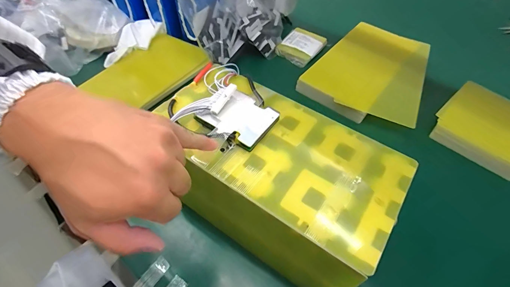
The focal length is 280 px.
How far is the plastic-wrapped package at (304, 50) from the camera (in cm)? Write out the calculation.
Endpoints: (275, 52), (326, 39)
Physical size ≈ 11.8 cm
Apparent size = √((326 − 275)² + (52 − 39)²) = 53 px
Distance = focal length × physical size ÷ apparent size = 280 × 11.8 ÷ 53 = 62.3 cm
